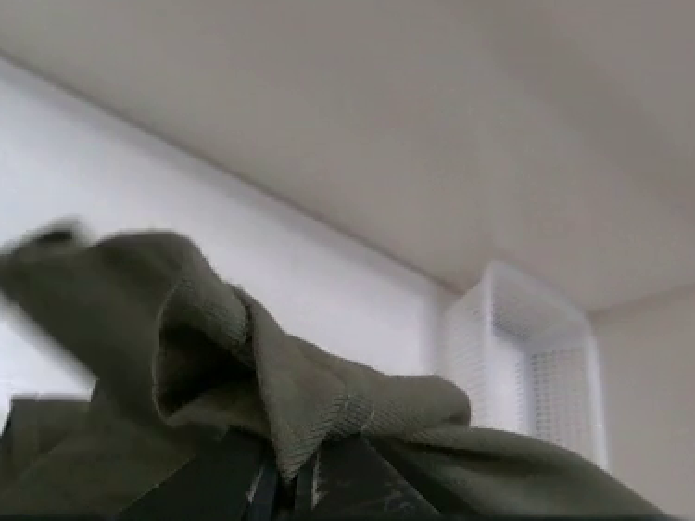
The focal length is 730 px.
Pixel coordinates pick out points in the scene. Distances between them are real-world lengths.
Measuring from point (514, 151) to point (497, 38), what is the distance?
0.533 ft

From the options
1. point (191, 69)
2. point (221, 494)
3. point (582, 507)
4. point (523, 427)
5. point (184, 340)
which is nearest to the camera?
point (221, 494)

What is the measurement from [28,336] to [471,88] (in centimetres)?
45.1

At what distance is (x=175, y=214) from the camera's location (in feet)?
2.48

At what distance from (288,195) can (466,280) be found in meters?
0.30

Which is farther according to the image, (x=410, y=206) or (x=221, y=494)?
(x=410, y=206)

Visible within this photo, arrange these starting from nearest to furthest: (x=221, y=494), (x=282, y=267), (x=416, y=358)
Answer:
1. (x=221, y=494)
2. (x=282, y=267)
3. (x=416, y=358)

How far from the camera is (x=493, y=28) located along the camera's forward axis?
0.62 m

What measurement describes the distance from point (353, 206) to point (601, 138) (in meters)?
0.29

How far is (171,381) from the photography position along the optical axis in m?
0.14

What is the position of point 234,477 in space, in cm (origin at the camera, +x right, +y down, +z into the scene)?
(-1.4, 2.7, 9.0)

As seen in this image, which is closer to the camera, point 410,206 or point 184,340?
point 184,340

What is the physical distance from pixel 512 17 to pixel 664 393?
608 mm

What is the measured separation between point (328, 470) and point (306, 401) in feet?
0.10

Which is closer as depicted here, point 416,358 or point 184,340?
point 184,340

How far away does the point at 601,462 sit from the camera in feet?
3.29

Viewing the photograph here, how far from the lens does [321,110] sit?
0.72m

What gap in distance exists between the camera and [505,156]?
771mm

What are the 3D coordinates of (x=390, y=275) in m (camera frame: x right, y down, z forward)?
(0.055, 0.021, 0.961)

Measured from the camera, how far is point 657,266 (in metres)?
0.96

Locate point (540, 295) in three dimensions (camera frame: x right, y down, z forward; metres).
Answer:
(0.265, 0.050, 1.010)

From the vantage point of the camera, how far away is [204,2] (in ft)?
2.00

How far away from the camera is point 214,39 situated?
646mm
